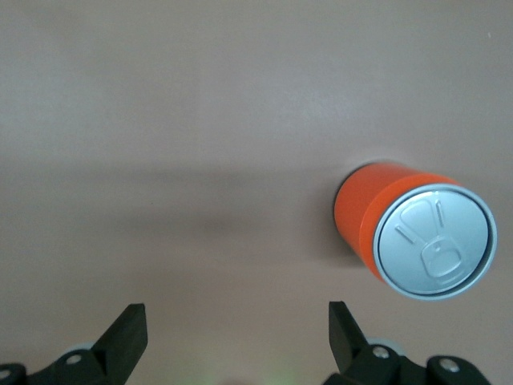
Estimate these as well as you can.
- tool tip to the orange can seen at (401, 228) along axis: 25 centimeters
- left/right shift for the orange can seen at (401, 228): right 21 centimeters
